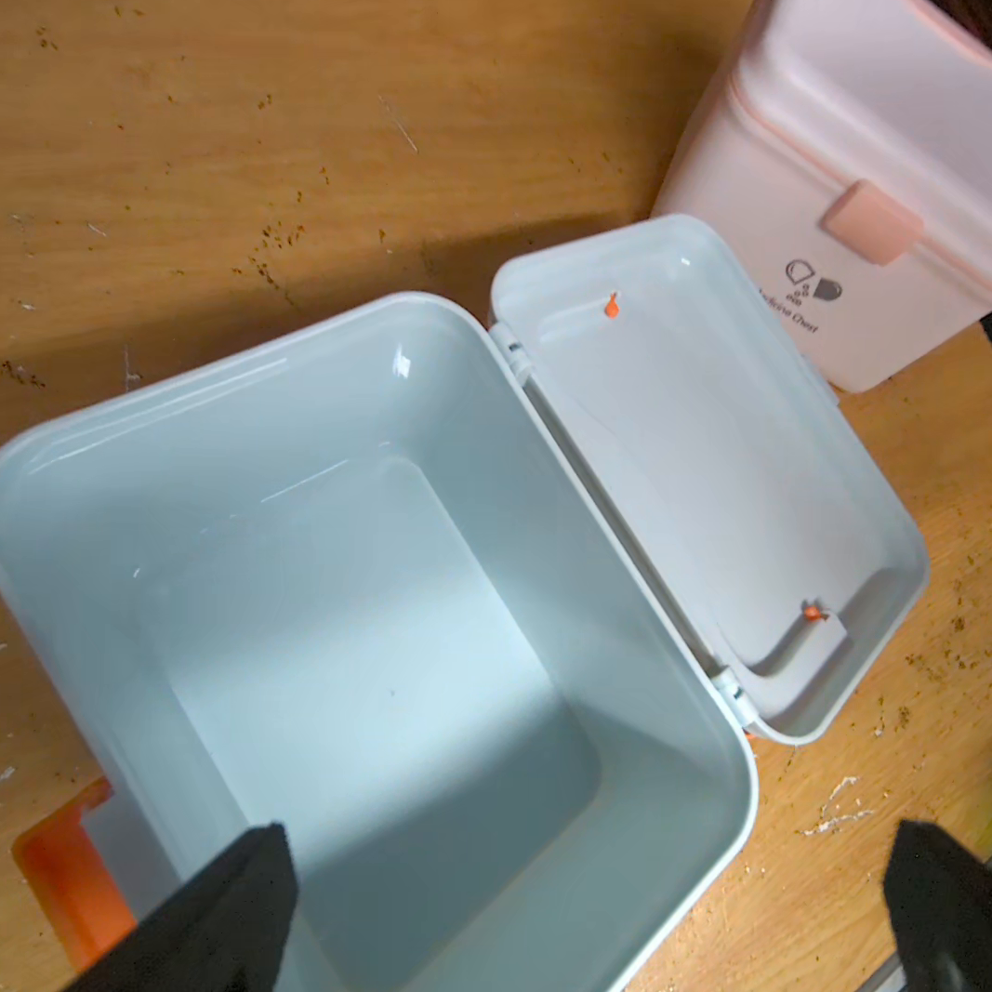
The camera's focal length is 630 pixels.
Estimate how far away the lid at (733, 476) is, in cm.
26.9
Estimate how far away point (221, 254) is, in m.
0.336
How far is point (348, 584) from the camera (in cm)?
30.6
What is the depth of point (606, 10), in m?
0.521
